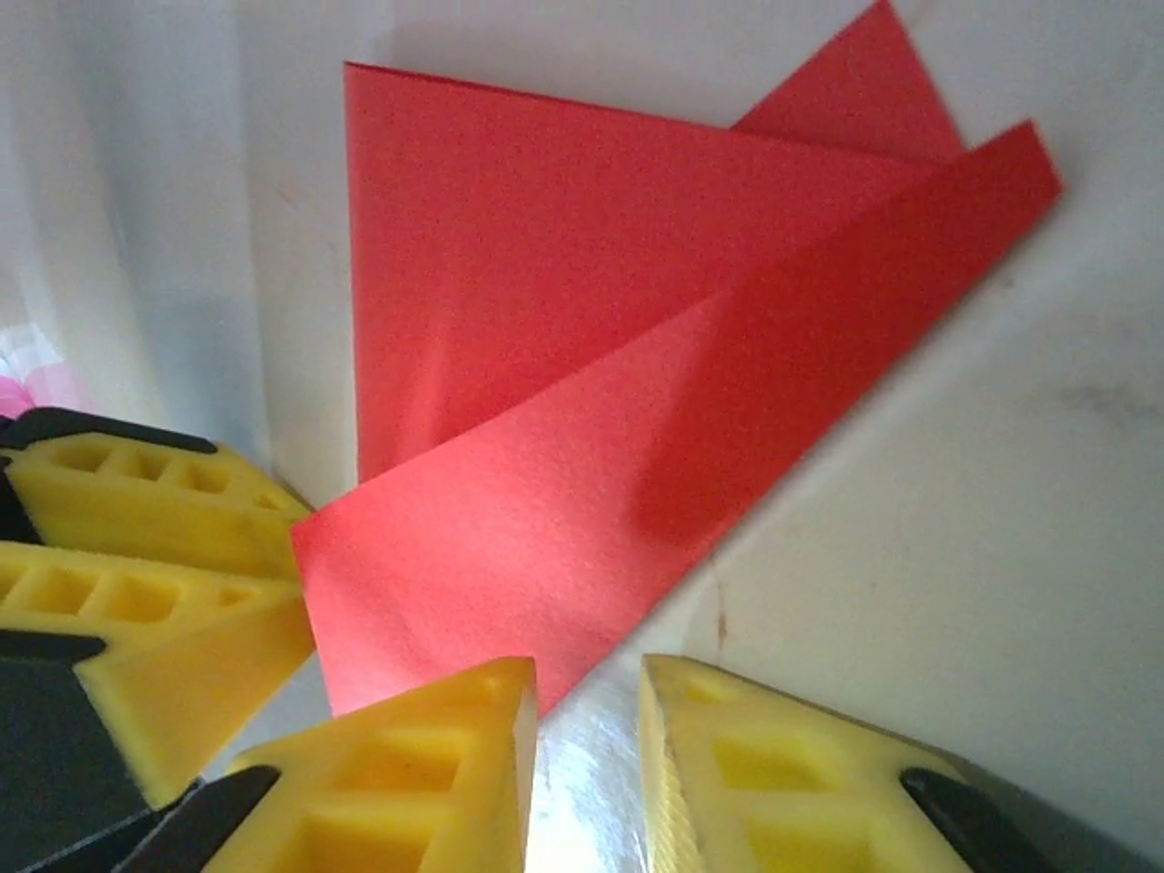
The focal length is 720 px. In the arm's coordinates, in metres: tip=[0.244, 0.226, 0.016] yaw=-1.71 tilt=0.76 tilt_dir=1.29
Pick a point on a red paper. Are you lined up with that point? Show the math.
Red paper: at (531, 537)
Where the gripper would land if lowered straight down: (607, 678)
Error right in the picture ≈ -0.011 m
Error up in the picture ≈ 0.018 m
Picture right, in the arm's axes = (cos(yaw), sin(yaw)) = (cos(-1.71), sin(-1.71)) = (-0.139, -0.990)
Picture up, in the arm's axes = (-sin(yaw), cos(yaw)) = (0.990, -0.139)
Move = error right × picture right + error up × picture up = -0.011 × (-0.139, -0.990) + 0.018 × (0.990, -0.139) = (0.019, 0.008) m
New position = tip + move = (0.244, 0.226) + (0.019, 0.008) = (0.263, 0.234) m
Distance to move = √(0.019² + 0.008²) = 0.021 m
Lined up (within 0.02 m)? 0.021 ≥ 0.02, so no
